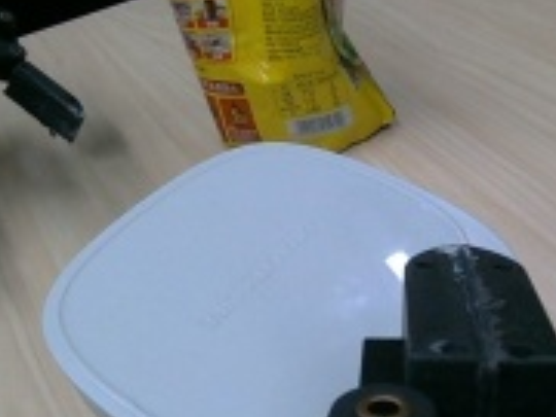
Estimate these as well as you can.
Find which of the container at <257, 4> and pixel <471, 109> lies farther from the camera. pixel <471, 109>
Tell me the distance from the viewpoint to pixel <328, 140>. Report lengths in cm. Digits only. 35.3
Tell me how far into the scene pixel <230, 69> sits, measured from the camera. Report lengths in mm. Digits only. 335
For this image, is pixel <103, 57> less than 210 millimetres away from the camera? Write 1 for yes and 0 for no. 0
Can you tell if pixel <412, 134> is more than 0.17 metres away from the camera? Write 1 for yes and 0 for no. 1
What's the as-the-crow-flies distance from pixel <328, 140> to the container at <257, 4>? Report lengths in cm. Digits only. 7.7
